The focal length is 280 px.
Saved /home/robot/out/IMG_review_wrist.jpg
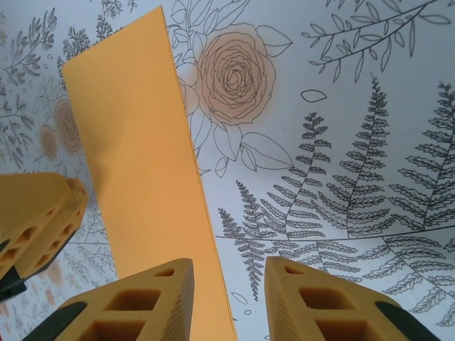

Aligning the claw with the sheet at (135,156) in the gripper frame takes 6 cm left and 1 cm up.
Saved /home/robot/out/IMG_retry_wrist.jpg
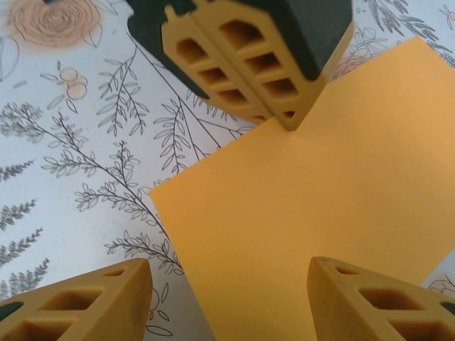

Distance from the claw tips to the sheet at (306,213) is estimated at 5 cm.
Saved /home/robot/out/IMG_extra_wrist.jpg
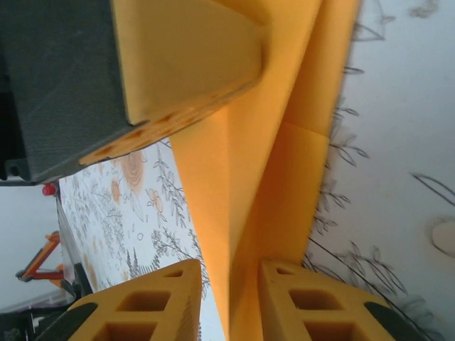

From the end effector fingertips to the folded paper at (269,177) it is 3 cm.
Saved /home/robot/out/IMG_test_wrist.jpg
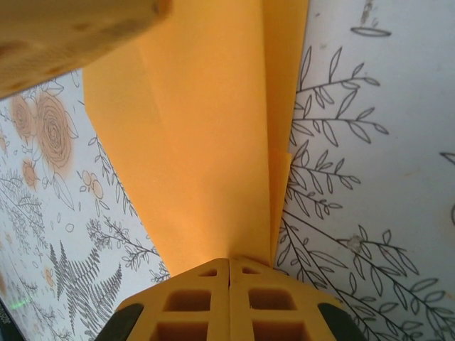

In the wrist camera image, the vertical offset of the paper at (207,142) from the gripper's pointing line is 4 cm up.
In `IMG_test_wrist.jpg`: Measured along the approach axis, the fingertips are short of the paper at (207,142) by 1 cm.
